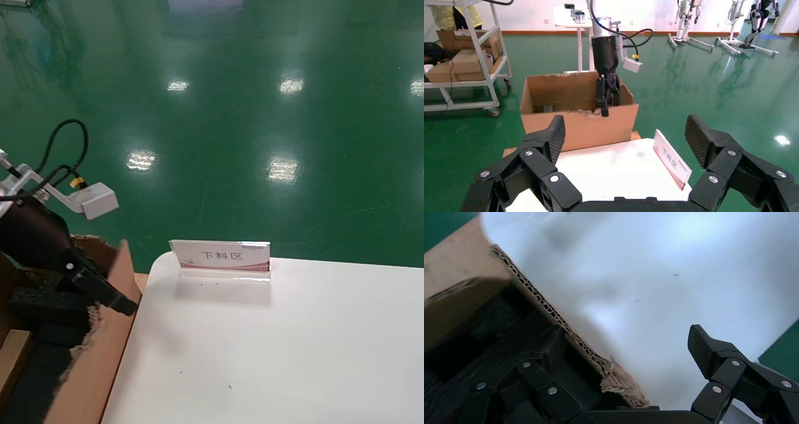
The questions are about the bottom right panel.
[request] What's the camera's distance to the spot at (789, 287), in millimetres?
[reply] 435 millimetres
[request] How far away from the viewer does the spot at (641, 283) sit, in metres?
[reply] 0.328 metres
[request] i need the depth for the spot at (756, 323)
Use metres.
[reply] 0.440 metres
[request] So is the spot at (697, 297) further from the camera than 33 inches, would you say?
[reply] No
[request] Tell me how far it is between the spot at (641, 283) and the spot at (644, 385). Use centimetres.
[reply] 21.3 centimetres
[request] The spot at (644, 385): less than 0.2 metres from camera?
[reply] No
